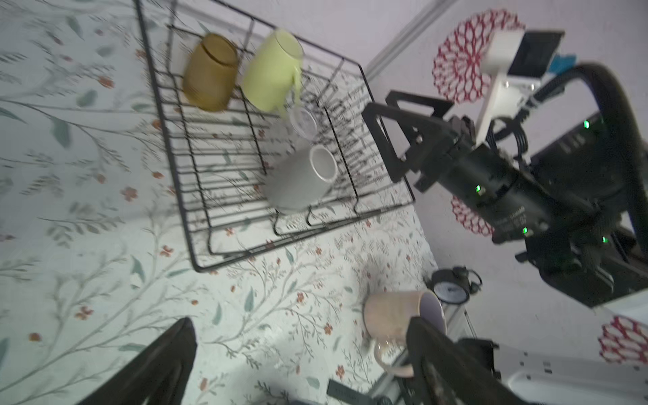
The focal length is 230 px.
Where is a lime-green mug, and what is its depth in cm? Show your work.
Location: (273, 73)
Opposite edges: (252, 60), (301, 84)
Size in pixels = √((301 − 252)² + (84 − 60)²) = 55 px
Actual size ≈ 8.8 cm
Distance = focal length × actual size / size in pixels = 230 × 8.8 / 55 = 36.8 cm
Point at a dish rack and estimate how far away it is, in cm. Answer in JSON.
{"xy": [223, 155], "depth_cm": 35.9}
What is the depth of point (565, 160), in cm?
20.3
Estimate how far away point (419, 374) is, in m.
0.080
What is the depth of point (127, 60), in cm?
32.0
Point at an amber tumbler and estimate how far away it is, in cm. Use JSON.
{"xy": [212, 68], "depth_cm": 29.1}
